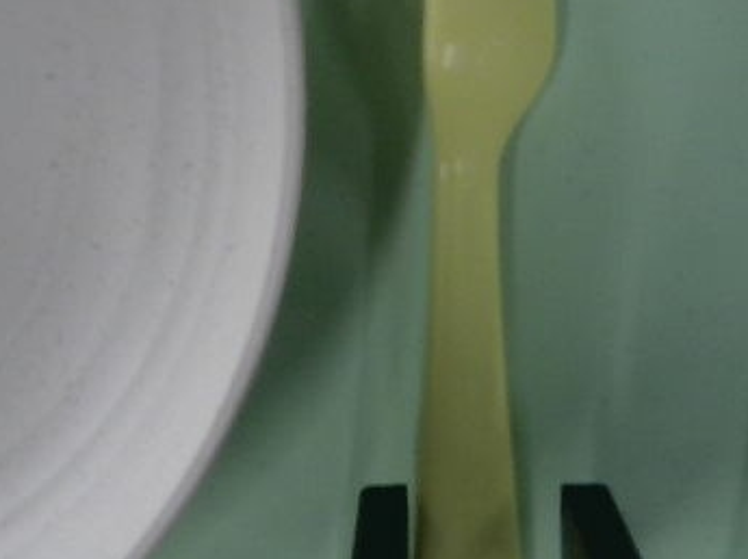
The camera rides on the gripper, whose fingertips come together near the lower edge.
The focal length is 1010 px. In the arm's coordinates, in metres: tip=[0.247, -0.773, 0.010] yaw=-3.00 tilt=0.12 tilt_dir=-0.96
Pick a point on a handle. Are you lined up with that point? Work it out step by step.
Handle: at (478, 553)
Spot straight below the gripper: (484, 546)
Offset right in the picture ≈ -0.001 m
Offset up in the picture ≈ -0.001 m
Picture right, in the arm's axes = (cos(yaw), sin(yaw)) = (cos(-3.00), sin(-3.00)) = (-0.990, -0.141)
Picture up, in the arm's axes = (-sin(yaw), cos(yaw)) = (0.141, -0.990)
Move = offset right · picture right + offset up · picture up = -0.001 · (-0.990, -0.141) + (-0.001) · (0.141, -0.990) = (0.001, 0.001) m
Goal = tip + move = (0.247, -0.773) + (0.001, 0.001) = (0.248, -0.772) m
Distance to move = √(0.001² + 0.001²) = 0.001 m
Lined up (within 0.02 m)? 0.001 < 0.02, so yes
